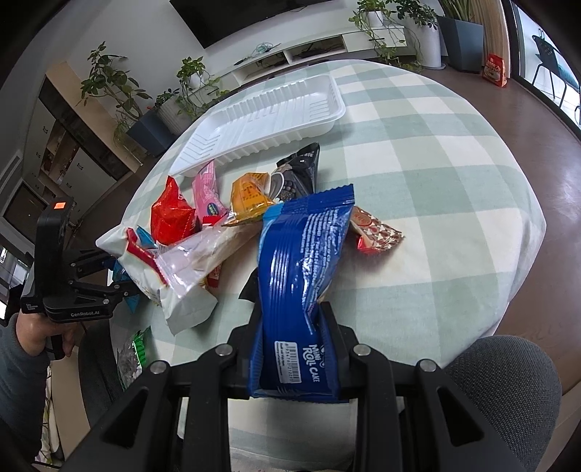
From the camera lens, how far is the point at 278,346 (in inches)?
3.69

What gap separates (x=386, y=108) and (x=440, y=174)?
5.53 inches

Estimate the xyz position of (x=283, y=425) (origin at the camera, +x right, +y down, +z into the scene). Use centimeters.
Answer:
(-0.5, 11.2, 11.1)

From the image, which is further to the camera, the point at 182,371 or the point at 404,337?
the point at 404,337

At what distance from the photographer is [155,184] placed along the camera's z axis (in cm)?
38.5

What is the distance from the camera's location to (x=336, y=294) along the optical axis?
0.481 ft

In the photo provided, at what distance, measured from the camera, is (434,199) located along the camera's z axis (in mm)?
151

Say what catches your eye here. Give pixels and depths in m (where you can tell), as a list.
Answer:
- dark blue roll cake pack [305, 247]: 0.108 m
- white tray [261, 120]: 0.328 m
- grey chair [508, 381]
- green-topped pack [136, 349]: 0.169 m

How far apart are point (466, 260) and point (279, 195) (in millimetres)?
147

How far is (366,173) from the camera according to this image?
189 millimetres

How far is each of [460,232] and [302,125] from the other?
191 millimetres

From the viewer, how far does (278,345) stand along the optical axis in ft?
0.308

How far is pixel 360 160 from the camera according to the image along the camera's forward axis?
200 mm

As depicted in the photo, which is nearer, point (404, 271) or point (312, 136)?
point (404, 271)

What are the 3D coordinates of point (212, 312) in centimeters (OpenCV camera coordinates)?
(-6.6, 5.2, 17.6)

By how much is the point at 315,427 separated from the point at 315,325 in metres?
0.076

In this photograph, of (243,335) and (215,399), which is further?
(243,335)

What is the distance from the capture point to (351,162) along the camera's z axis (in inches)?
8.01
